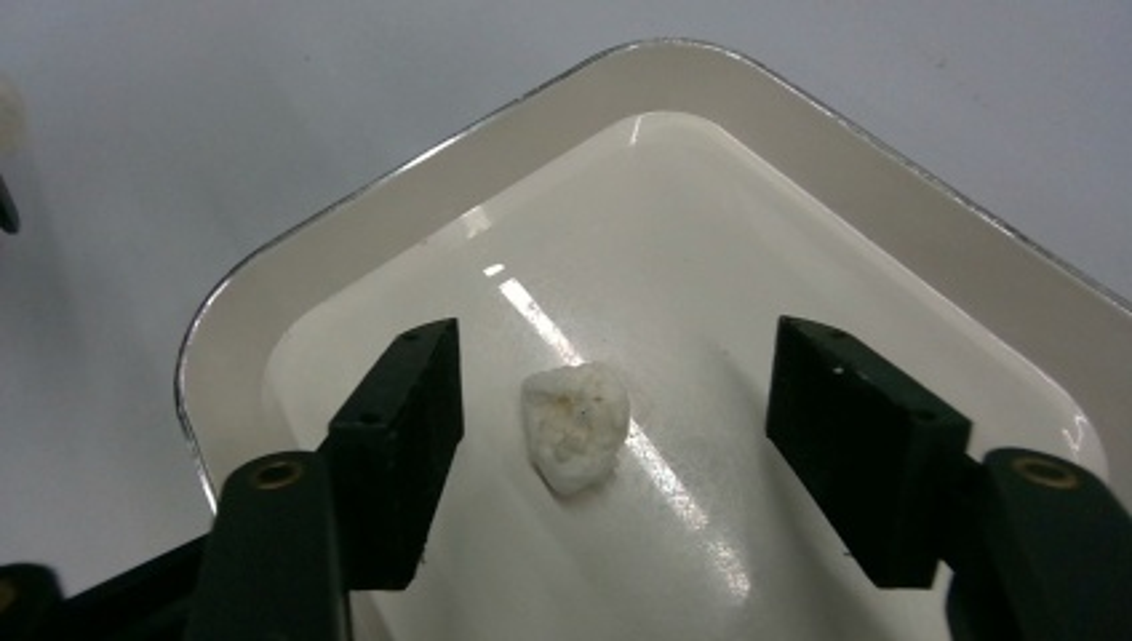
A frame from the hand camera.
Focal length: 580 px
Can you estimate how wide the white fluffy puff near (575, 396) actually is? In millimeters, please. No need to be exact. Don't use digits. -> twenty millimetres
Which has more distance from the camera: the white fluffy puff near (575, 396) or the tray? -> the tray
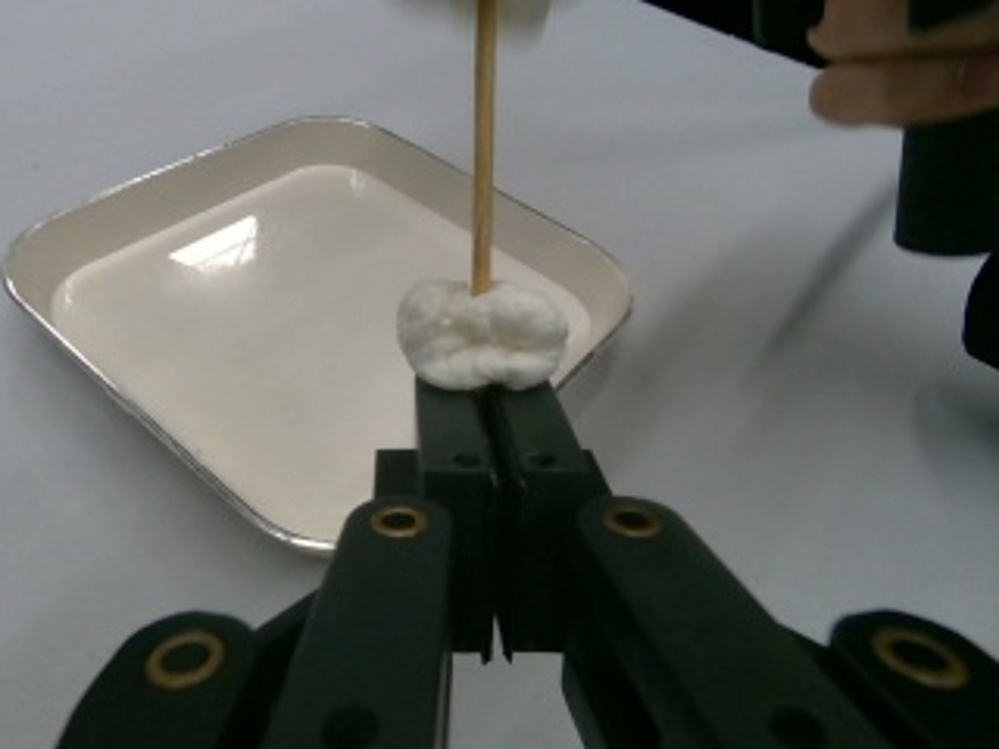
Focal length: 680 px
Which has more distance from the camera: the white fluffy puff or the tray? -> the tray
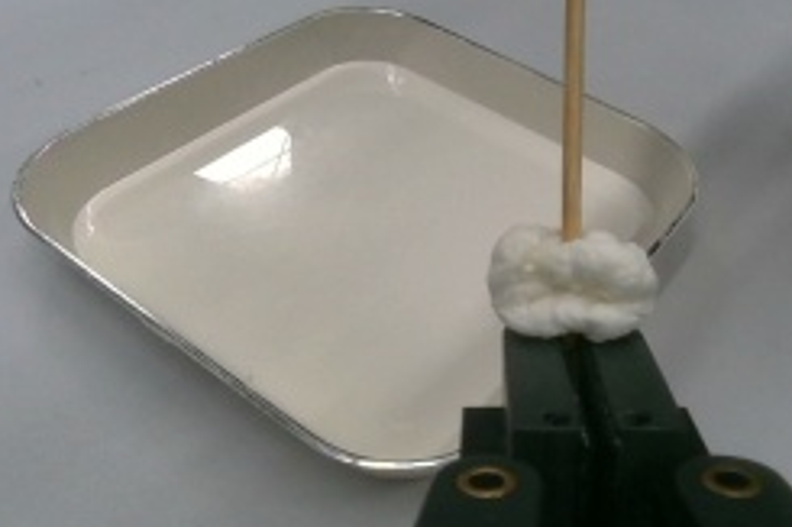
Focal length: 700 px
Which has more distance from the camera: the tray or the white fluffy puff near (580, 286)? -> the tray
